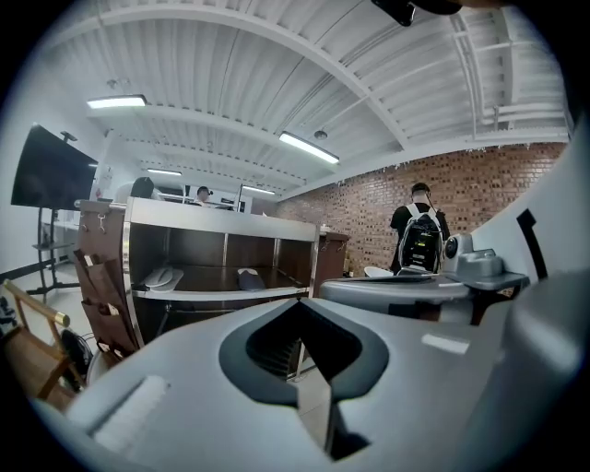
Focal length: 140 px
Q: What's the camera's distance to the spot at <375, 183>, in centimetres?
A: 242.4 cm
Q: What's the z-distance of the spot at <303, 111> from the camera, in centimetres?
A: 177.0 cm
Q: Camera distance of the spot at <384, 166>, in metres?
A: 2.240 m
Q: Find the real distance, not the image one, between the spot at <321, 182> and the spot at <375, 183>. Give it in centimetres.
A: 168.9 cm
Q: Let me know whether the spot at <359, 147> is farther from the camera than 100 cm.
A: Yes
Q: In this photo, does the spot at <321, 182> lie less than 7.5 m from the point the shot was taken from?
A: Yes
